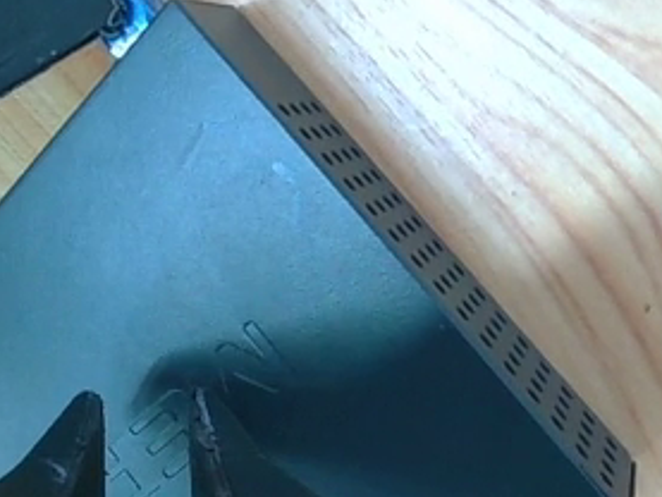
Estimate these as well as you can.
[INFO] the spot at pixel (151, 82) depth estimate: 140mm
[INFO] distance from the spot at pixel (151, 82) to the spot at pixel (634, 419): 91mm
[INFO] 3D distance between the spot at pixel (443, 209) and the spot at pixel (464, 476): 44mm
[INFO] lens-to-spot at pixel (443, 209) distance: 157mm
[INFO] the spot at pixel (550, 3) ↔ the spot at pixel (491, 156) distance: 24mm
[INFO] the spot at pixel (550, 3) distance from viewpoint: 147mm
